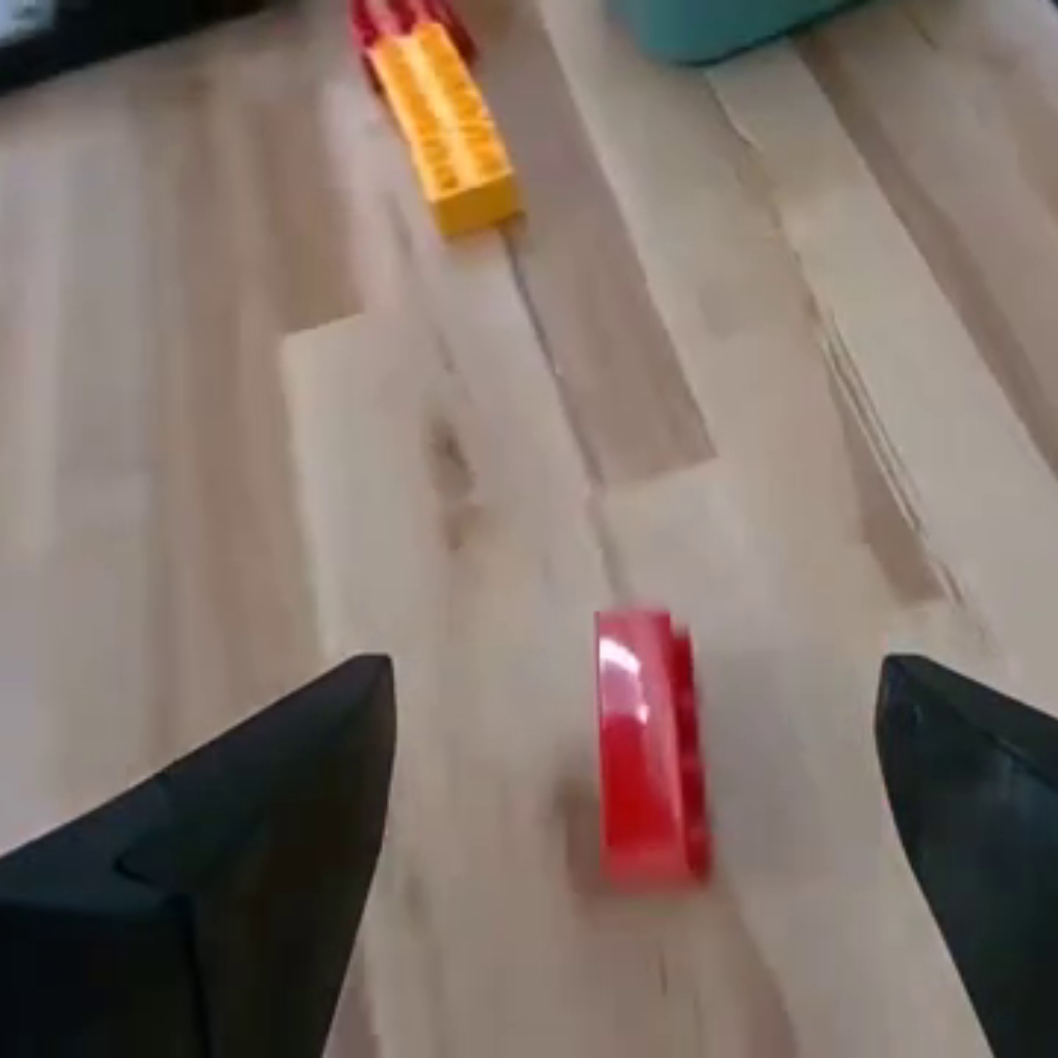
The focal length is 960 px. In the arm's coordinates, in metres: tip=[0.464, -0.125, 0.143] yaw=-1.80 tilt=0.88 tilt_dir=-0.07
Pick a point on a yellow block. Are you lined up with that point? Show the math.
Yellow block: at (456, 151)
Going straight down, the gripper lands at: (712, 906)
Error right in the image ≈ -0.071 m
Error up in the image ≈ 0.255 m
Image right, in the arm's axes = (cos(yaw), sin(yaw)) = (cos(-1.80), sin(-1.80)) = (-0.227, -0.974)
Image up, in the arm's axes = (-sin(yaw), cos(yaw)) = (0.974, -0.227)
Move = error right × image right + error up × image up = -0.071 × (-0.227, -0.974) + 0.255 × (0.974, -0.227) = (0.264, 0.011) m
Target = tip + move = (0.464, -0.125) + (0.264, 0.011) = (0.728, -0.114) m
Distance to move = √(0.264² + 0.011²) = 0.264 m
Lined up (within 0.02 m)? 0.264 ≥ 0.02, so no
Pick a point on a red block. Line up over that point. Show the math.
Red block: at (653, 794)
Going straight down, the gripper lands at: (712, 906)
Error right in the image ≈ -0.011 m
Error up in the image ≈ 0.021 m
Image right, in the arm's axes = (cos(yaw), sin(yaw)) = (cos(-1.80), sin(-1.80)) = (-0.227, -0.974)
Image up, in the arm's axes = (-sin(yaw), cos(yaw)) = (0.974, -0.227)
Move = error right × image right + error up × image up = -0.011 × (-0.227, -0.974) + 0.021 × (0.974, -0.227) = (0.023, 0.006) m
Target = tip + move = (0.464, -0.125) + (0.023, 0.006) = (0.487, -0.119) m
Distance to move = √(0.023² + 0.006²) = 0.024 m
Lined up to begin with (within 0.02 m)? 0.024 ≥ 0.02, so no
